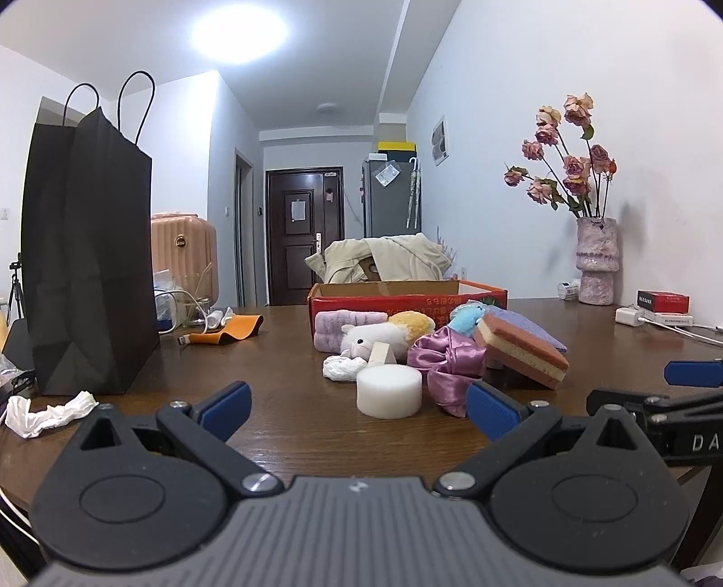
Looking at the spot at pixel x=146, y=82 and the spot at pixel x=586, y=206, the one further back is the spot at pixel x=146, y=82.
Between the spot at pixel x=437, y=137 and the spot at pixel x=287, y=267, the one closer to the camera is the spot at pixel x=437, y=137.
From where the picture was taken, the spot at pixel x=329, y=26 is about 2.01 m away.
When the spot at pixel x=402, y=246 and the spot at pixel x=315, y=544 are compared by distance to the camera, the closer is the spot at pixel x=315, y=544.
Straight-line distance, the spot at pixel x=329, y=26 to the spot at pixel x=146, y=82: 1.91 m.
